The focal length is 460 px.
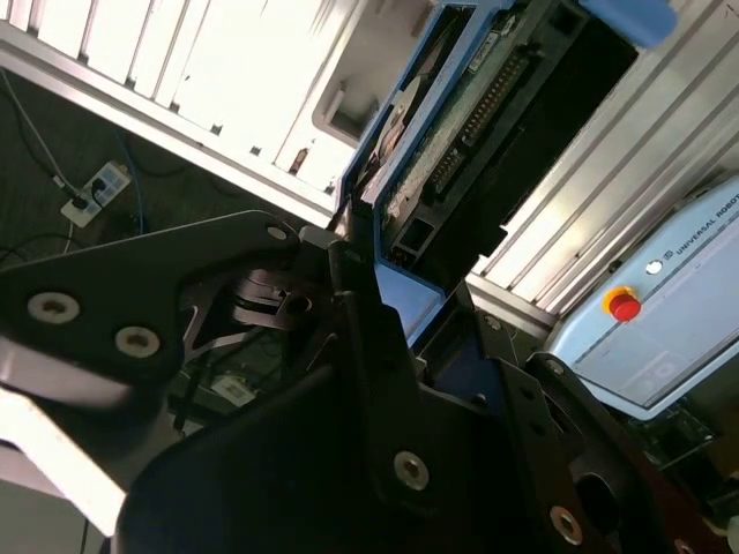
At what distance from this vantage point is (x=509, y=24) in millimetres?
115

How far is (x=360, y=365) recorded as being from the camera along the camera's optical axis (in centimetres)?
8.1

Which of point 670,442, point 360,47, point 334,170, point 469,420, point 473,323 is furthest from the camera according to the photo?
point 670,442

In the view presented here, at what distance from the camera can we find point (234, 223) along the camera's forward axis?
107 millimetres

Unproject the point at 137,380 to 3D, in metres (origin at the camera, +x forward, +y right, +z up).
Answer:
(0.064, -0.033, -0.015)

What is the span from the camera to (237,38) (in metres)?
0.385

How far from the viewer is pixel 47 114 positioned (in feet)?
3.892

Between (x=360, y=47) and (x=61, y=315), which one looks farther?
(x=360, y=47)

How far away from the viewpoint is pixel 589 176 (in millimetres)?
462

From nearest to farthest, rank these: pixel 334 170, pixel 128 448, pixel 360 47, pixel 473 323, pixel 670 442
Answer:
pixel 128 448
pixel 473 323
pixel 360 47
pixel 334 170
pixel 670 442

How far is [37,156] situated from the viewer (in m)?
1.243

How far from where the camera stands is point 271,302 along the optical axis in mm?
111

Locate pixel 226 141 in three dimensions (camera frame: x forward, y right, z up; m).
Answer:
(0.430, -0.133, 0.125)

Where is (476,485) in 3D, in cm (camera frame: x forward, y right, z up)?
(7.8, 1.9, -3.6)

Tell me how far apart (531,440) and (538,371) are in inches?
1.61

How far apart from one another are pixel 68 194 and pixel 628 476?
1542 mm

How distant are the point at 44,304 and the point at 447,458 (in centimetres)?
6.9

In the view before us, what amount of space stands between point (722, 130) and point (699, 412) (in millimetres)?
1832

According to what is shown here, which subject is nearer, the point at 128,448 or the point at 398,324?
the point at 128,448

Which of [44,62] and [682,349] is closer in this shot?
[44,62]

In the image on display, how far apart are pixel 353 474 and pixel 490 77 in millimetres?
97

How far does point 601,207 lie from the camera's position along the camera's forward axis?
482mm
